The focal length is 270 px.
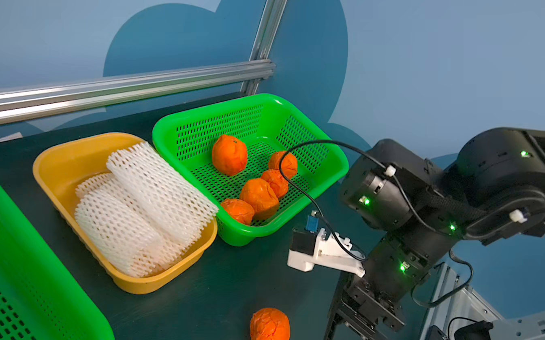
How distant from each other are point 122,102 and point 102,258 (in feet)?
1.033

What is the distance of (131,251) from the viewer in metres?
0.305

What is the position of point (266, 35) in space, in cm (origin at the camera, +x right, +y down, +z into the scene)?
(-1.4, -31.9, 76.3)

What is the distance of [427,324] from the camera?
1.662 ft

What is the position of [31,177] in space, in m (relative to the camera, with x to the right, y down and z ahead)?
(-0.355, 0.013, 0.411)

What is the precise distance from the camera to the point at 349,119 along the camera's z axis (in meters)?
0.708

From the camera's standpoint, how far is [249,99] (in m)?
0.612

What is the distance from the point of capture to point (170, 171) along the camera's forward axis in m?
0.377

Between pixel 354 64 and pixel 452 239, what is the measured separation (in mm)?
502

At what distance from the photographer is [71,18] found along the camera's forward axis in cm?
45.1

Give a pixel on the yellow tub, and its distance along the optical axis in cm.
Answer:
[61, 152], 39.7 cm

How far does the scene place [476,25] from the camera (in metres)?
0.514

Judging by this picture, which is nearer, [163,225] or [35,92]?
[163,225]

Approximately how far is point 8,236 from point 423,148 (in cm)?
71.1

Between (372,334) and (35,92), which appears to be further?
(35,92)

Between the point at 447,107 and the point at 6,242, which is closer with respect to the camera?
the point at 6,242

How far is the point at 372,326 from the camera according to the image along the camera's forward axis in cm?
26.6

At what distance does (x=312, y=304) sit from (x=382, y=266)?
0.212 meters
